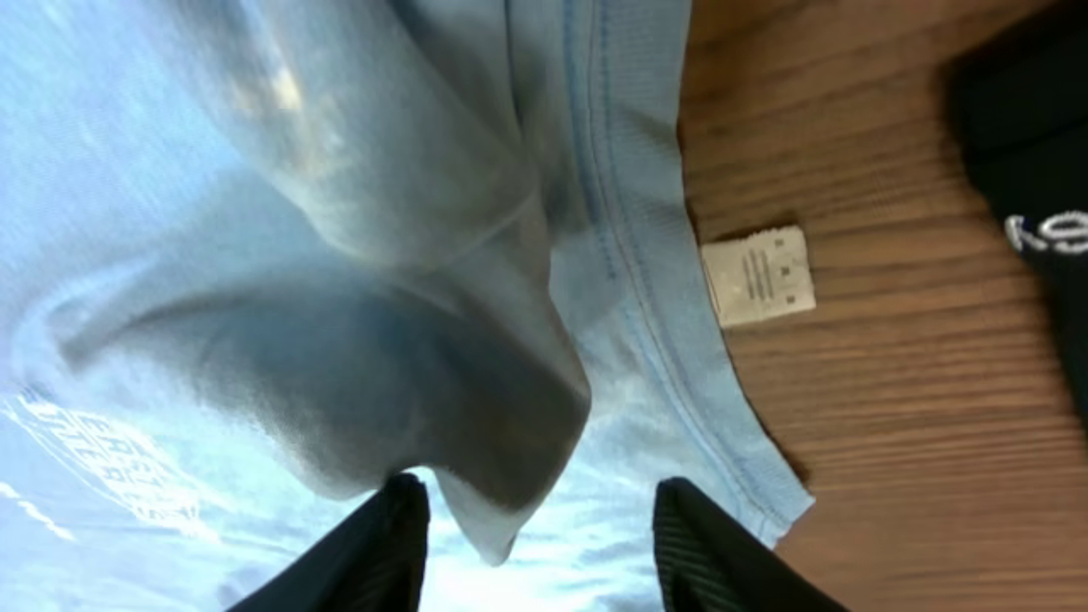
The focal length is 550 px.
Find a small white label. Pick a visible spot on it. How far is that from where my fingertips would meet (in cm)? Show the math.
Where the fingertips would meet: pixel (537, 506), depth ≈ 9.5 cm
Small white label: pixel (753, 266), depth ≈ 13.7 cm
Ahead = object depth - fingertip depth = 13.7 - 9.5 = 4.2 cm
Right of the fingertips ≈ 5.4 cm
Down from the fingertips ≈ -4.4 cm
Straight-line distance = √(ahead² + right² + down²) = √(4.2² + 5.4² + (-4.4)²) = 8.1 cm
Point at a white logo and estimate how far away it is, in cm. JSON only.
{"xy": [1059, 237], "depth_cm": 10.4}
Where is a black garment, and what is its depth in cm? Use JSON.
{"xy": [1017, 94], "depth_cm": 9.6}
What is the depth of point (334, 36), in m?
0.10
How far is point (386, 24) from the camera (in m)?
0.10
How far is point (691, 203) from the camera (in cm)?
12.9
